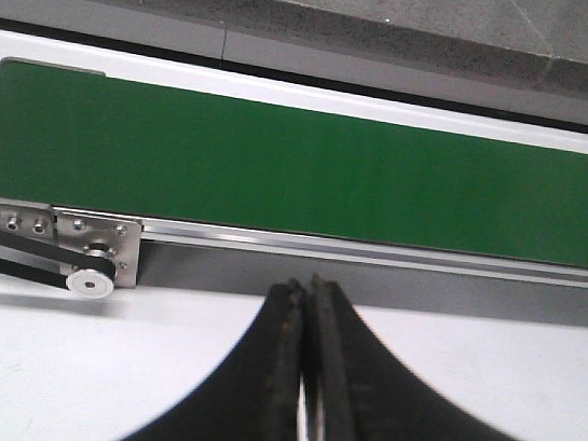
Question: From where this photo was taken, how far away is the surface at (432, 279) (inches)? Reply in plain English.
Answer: Relative to the camera, the surface at (432, 279) sits at a depth of 17.6 inches.

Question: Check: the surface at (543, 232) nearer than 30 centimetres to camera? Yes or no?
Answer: No

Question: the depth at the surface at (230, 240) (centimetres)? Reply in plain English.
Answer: Relative to the camera, the surface at (230, 240) sits at a depth of 34.9 centimetres.

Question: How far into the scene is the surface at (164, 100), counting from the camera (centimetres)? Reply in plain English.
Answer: The camera sees the surface at (164, 100) at a depth of 42.2 centimetres.

